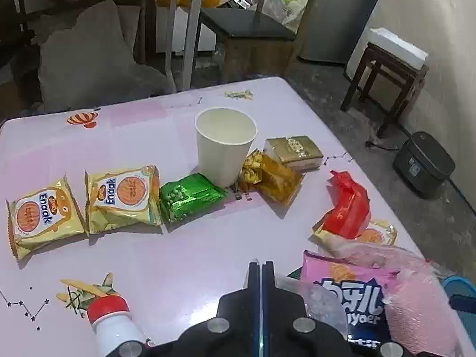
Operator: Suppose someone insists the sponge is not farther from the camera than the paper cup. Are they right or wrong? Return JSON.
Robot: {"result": "right"}
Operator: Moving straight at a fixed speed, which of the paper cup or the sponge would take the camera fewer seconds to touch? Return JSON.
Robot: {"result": "the sponge"}
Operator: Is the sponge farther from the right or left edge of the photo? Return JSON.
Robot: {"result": "left"}
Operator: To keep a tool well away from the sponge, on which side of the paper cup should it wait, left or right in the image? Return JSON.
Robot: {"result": "left"}
